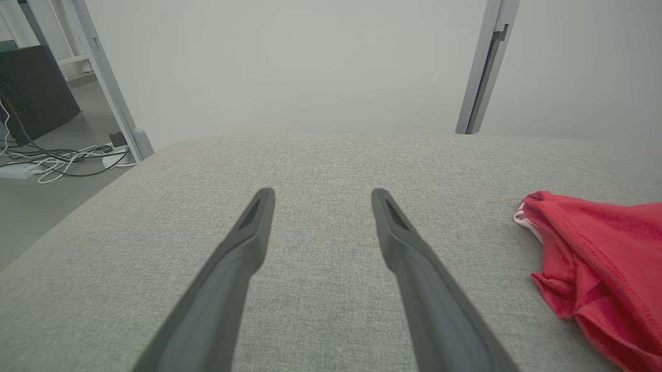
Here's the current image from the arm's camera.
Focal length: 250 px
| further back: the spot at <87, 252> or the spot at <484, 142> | The spot at <484, 142> |
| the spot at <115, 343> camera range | 157 mm |
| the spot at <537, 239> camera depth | 206 mm |
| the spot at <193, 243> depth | 225 mm |
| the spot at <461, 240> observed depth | 210 mm |
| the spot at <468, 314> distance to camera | 57 mm |
